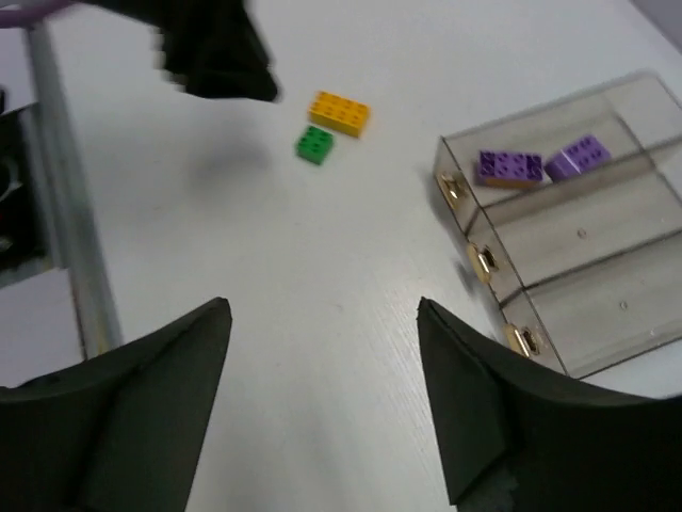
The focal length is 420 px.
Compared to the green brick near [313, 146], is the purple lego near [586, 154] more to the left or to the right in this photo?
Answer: right
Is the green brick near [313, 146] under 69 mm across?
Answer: yes
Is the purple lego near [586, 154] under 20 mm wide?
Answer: no
